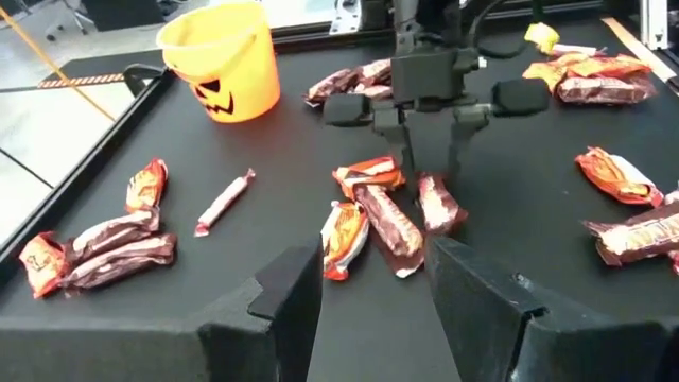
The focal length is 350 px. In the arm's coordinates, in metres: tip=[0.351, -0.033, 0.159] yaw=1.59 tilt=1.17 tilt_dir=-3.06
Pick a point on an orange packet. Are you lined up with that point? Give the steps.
Orange packet: at (40, 256)
Where the gripper would land if lowered straight down: below the picture
Error right in the picture ≈ -0.329 m
Error up in the picture ≈ 0.133 m
Picture right, in the arm's axes = (cos(yaw), sin(yaw)) = (cos(1.59), sin(1.59)) = (-0.019, 1.000)
Picture up, in the arm's axes = (-sin(yaw), cos(yaw)) = (-1.000, -0.019)
Move = error right × picture right + error up × picture up = -0.329 × (-0.019, 1.000) + 0.133 × (-1.000, -0.019) = (-0.127, -0.332) m
Target = tip + move = (0.351, -0.033) + (-0.127, -0.332) = (0.224, -0.365) m
Distance to move = √((-0.127)² + (-0.332)²) = 0.355 m
Lined up (within 0.02 m)? 0.355 ≥ 0.02, so no
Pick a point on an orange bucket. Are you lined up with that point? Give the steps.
Orange bucket: at (215, 44)
Where the gripper would land if lowered straight down: below the picture
Error right in the picture ≈ -0.161 m
Error up in the picture ≈ 0.332 m
Picture right, in the arm's axes = (cos(yaw), sin(yaw)) = (cos(1.59), sin(1.59)) = (-0.019, 1.000)
Picture up, in the arm's axes = (-sin(yaw), cos(yaw)) = (-1.000, -0.019)
Move = error right × picture right + error up × picture up = -0.161 × (-0.019, 1.000) + 0.332 × (-1.000, -0.019) = (-0.329, -0.167) m
Target = tip + move = (0.351, -0.033) + (-0.329, -0.167) = (0.022, -0.200) m
Distance to move = √((-0.329)² + (-0.167)²) = 0.369 m
Lined up (within 0.02 m)? 0.369 ≥ 0.02, so no
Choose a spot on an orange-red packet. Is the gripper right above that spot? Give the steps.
Orange-red packet: at (611, 173)
Where the gripper would land if lowered straight down: below the picture
Error right in the picture ≈ 0.211 m
Error up in the picture ≈ 0.166 m
Picture right, in the arm's axes = (cos(yaw), sin(yaw)) = (cos(1.59), sin(1.59)) = (-0.019, 1.000)
Picture up, in the arm's axes = (-sin(yaw), cos(yaw)) = (-1.000, -0.019)
Move = error right × picture right + error up × picture up = 0.211 × (-0.019, 1.000) + 0.166 × (-1.000, -0.019) = (-0.170, 0.208) m
Target = tip + move = (0.351, -0.033) + (-0.170, 0.208) = (0.181, 0.175) m
Distance to move = √((-0.170)² + 0.208²) = 0.269 m
Lined up (within 0.02 m)? 0.269 ≥ 0.02, so no
